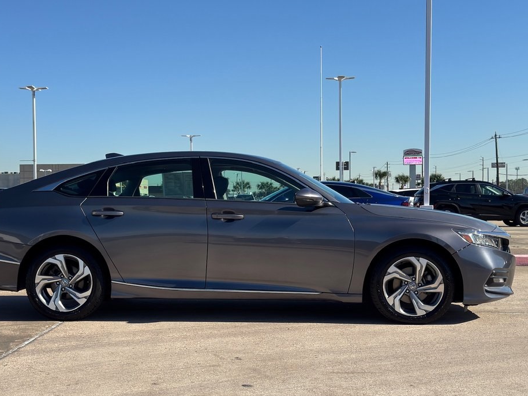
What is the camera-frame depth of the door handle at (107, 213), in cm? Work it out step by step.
Edge pixels: (91, 213), (123, 213)
Physical size across the view ~ 26.5 cm
Size in the image = 123 - 91 = 32 px
Focal length ~ 800 px
Depth = focal length * physical size / size in the image = 800 * 26.5 / 32 = 662.5 cm
